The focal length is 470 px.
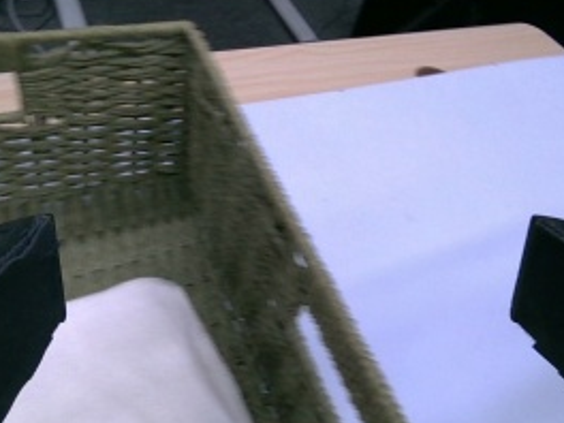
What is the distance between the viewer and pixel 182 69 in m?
0.252

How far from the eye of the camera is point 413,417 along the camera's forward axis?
262 mm

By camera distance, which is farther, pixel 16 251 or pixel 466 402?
pixel 466 402

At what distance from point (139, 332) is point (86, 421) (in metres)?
0.048

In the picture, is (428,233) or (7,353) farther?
(428,233)

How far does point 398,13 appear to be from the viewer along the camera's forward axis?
1475mm

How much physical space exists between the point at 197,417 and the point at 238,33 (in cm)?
154.5

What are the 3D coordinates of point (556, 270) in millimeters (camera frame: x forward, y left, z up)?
(82, -47, -10)

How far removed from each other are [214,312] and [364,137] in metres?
0.211

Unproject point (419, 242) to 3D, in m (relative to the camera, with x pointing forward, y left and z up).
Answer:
(0.343, -0.100, -0.023)

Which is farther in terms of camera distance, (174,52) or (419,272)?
(419,272)

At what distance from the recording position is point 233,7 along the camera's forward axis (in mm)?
1676

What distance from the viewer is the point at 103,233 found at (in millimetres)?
279

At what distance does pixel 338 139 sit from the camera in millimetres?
391

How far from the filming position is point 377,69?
506mm

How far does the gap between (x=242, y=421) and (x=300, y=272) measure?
93mm

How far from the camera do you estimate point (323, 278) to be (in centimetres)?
15.9
